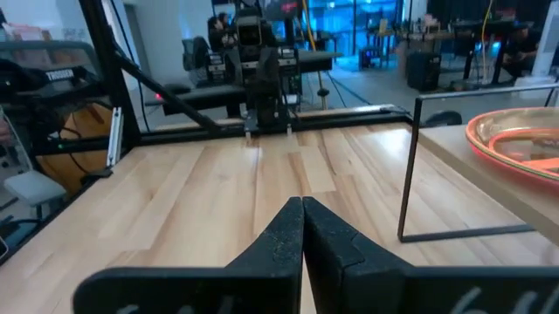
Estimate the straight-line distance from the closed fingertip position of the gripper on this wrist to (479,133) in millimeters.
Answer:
203

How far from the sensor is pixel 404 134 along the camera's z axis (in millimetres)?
669

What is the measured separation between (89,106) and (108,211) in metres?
0.880

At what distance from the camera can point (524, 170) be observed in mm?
173

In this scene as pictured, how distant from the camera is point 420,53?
171.56 inches

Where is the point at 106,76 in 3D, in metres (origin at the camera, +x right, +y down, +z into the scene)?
(-0.405, -0.197, 0.665)

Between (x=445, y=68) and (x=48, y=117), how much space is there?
5384mm

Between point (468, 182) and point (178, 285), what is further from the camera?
point (468, 182)

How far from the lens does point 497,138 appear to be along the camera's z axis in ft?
0.761

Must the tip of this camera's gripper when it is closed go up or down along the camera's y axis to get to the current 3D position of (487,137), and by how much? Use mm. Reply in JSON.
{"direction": "up", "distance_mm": 37}

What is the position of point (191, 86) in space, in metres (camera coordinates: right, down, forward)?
(-0.335, -0.285, 1.110)

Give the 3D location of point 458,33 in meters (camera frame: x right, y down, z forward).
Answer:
(2.657, -1.848, 4.116)

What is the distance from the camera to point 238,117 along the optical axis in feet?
2.978

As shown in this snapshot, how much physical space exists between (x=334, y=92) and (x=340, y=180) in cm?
408.5

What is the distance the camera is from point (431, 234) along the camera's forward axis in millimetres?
354

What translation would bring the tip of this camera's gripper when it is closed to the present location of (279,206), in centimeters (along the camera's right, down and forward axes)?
(-0.8, 5.4, 33.1)

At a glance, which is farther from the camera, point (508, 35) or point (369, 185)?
point (508, 35)

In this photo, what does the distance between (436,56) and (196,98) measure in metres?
4.468

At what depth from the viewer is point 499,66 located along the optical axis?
13.192 ft

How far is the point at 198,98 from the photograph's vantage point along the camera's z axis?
38.90 inches

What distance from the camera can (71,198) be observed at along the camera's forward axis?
51.3 centimetres

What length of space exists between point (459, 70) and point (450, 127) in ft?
17.418

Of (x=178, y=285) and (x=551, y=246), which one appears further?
(x=551, y=246)

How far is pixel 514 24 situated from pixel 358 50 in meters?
2.112

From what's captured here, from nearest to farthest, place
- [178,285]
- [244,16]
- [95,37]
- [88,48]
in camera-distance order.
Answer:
1. [178,285]
2. [244,16]
3. [95,37]
4. [88,48]

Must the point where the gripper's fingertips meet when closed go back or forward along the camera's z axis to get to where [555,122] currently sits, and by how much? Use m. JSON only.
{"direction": "forward", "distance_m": 0.134}

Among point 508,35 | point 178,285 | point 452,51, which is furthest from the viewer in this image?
point 452,51
